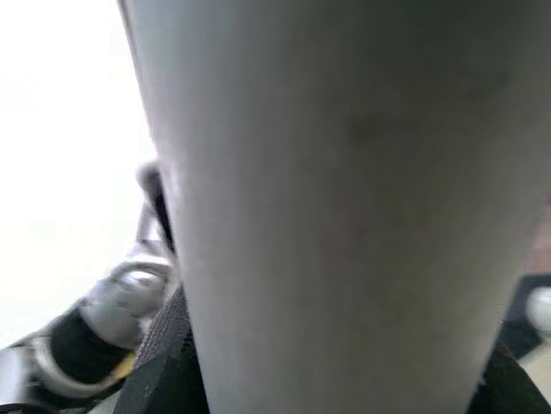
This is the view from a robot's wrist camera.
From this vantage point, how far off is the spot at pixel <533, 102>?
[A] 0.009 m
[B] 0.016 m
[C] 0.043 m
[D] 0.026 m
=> C
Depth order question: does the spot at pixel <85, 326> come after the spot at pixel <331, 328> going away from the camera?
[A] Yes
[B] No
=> A
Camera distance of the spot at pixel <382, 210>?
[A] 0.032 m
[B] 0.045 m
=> B
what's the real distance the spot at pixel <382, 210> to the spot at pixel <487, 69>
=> 0.021 m
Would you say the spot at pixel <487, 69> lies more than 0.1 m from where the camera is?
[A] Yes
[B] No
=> B
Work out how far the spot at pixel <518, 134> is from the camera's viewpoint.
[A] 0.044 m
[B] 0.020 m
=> A
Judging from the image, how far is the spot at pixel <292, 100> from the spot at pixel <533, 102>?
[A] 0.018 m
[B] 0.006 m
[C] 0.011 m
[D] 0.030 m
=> D
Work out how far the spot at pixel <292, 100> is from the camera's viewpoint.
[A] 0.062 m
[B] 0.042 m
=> B
